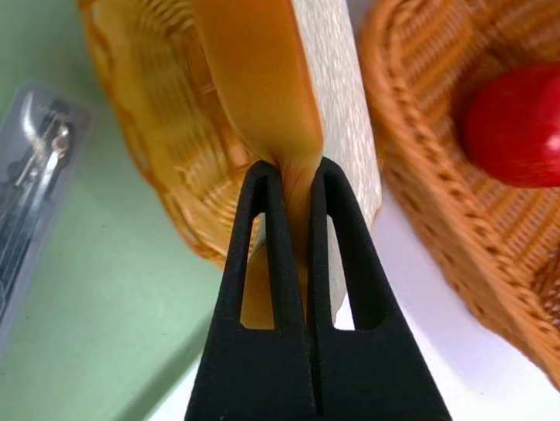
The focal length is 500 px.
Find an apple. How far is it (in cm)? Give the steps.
Position in the image: (538, 122)
Edges: (532, 65), (541, 187)
Apparent size = √((541 - 532)² + (187 - 65)²) = 122 px
Real size ≈ 7.2 cm
Depth = focal length × real size / apparent size = 500 × 7.2 / 122 = 29.5 cm
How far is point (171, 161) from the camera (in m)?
0.221
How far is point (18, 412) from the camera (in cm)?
22.4
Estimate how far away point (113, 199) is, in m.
0.243
